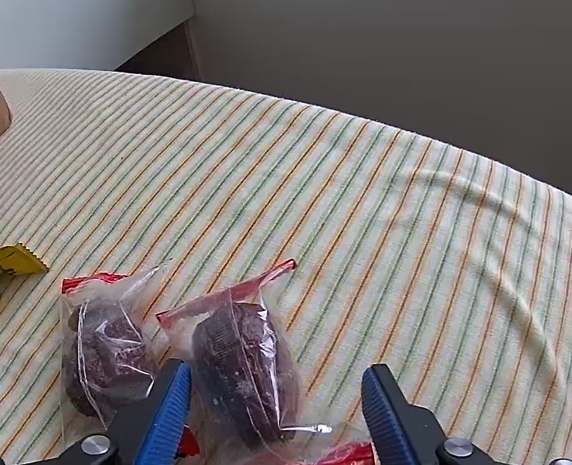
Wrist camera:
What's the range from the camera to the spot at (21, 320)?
It's 15.4 centimeters away.
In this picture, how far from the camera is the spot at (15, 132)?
I'd estimate 25.3 centimeters.
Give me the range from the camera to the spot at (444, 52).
Close to 52.3 centimeters.
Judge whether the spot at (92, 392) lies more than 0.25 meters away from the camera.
no
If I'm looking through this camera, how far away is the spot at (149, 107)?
Somewhere near 24.4 centimeters.
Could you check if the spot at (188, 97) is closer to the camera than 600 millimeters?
yes
